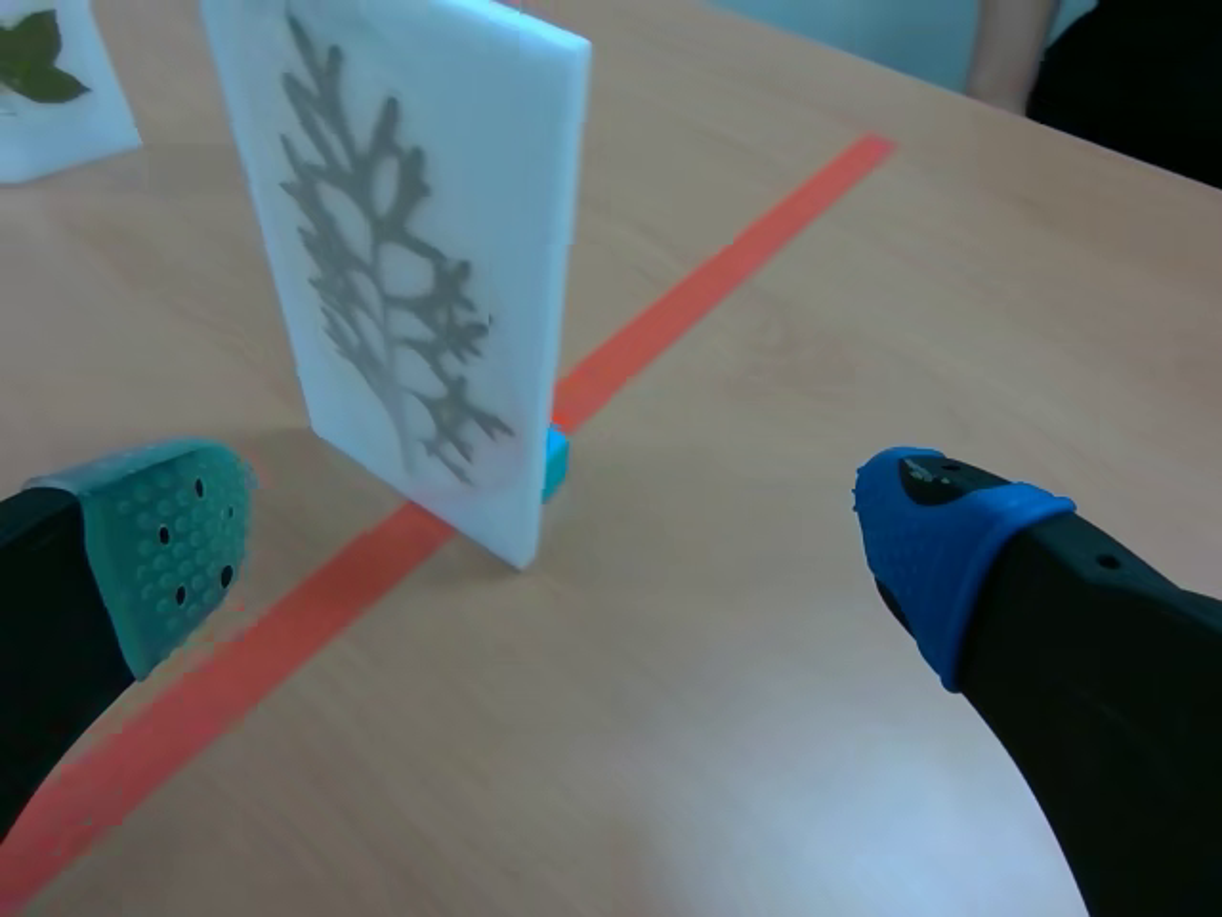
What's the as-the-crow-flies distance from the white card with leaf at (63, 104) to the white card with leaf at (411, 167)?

28 cm

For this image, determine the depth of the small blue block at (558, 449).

24 cm

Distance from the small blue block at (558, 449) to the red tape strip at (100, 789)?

15 cm

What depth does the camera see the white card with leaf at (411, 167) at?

15 cm

